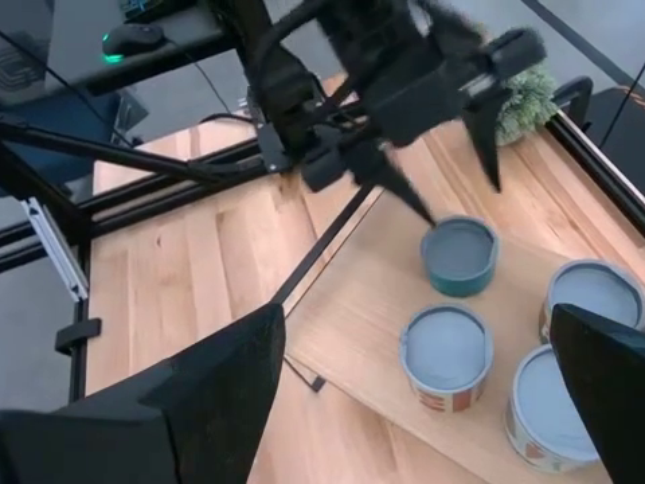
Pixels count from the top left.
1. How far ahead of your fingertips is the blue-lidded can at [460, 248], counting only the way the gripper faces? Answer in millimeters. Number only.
251
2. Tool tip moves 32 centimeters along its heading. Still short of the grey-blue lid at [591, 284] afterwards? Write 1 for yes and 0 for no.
0
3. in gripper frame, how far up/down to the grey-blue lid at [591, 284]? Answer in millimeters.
81 down
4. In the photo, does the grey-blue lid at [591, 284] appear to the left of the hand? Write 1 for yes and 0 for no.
0
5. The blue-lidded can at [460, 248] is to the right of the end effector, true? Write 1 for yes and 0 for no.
1
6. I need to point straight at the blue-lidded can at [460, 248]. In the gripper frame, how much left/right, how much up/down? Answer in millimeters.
53 to the right, 78 down
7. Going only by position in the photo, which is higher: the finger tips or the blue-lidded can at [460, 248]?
the blue-lidded can at [460, 248]
